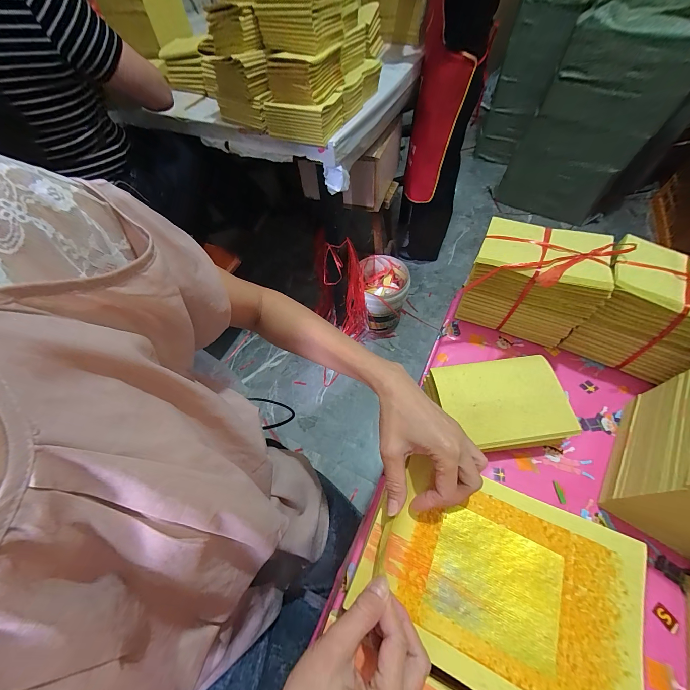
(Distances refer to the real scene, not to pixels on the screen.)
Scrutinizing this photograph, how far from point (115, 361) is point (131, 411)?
3.3cm

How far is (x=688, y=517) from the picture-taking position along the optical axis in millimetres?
298

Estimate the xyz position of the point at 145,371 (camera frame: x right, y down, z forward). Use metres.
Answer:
(-0.136, 0.018, 0.201)

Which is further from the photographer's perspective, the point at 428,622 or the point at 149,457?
the point at 428,622

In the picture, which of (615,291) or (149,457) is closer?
(149,457)

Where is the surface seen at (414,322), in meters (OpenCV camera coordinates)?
(0.339, -0.109, 1.431)

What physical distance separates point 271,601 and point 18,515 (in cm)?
37.7

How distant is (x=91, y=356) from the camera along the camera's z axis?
172 mm

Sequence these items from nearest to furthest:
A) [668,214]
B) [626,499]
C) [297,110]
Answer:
[626,499]
[297,110]
[668,214]

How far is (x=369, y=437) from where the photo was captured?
1.162 metres

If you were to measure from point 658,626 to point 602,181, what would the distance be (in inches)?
70.78

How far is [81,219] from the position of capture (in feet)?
0.602

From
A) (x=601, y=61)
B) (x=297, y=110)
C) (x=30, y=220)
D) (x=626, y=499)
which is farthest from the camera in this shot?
(x=601, y=61)

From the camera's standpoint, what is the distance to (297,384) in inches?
51.32

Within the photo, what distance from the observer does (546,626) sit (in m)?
0.251

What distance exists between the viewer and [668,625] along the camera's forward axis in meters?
0.305

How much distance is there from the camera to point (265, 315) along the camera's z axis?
364 mm

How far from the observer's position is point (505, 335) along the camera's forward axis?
1.609ft

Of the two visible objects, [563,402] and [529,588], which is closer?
[529,588]

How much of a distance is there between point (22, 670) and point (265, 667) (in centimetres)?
41.2

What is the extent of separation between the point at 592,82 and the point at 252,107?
137.1cm

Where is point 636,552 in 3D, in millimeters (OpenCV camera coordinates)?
(264, 188, 267)

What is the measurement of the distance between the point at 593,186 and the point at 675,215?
0.417 m
